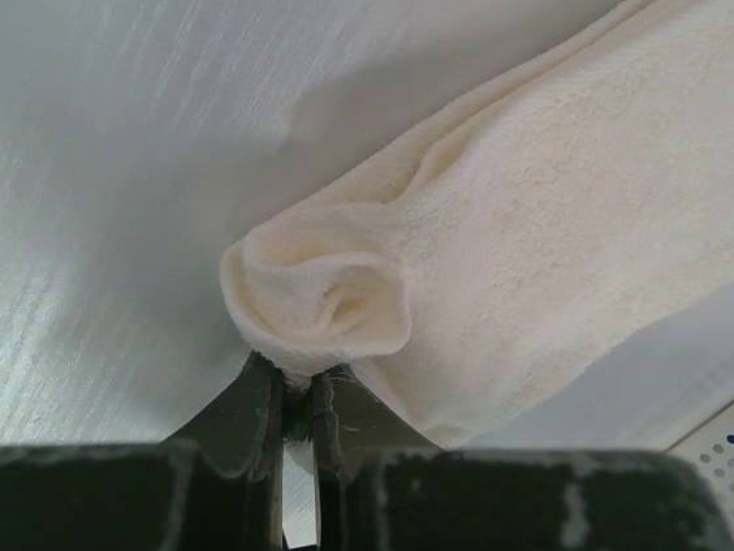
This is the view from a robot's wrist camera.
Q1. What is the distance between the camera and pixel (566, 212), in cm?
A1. 17.1 cm

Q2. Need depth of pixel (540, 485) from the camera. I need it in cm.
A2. 3.4 cm

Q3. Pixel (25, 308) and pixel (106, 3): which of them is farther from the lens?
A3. Pixel (25, 308)

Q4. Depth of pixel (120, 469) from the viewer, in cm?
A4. 3.2 cm

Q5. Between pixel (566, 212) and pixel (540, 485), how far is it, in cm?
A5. 14.8 cm

